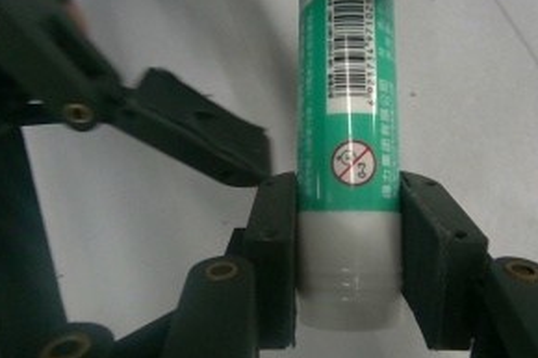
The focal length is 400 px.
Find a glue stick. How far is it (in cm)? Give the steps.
Position in the image: (347, 153)
Endpoints: (299, 145), (396, 145)
Span in pixels = 396 - 299 = 97 px
Real span ≈ 1.9 cm
Distance from the camera = focal length × real span / span in pixels = 400 × 1.9 / 97 = 7.8 cm
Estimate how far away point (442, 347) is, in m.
0.073
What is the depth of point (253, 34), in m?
0.163
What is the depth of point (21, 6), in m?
0.079
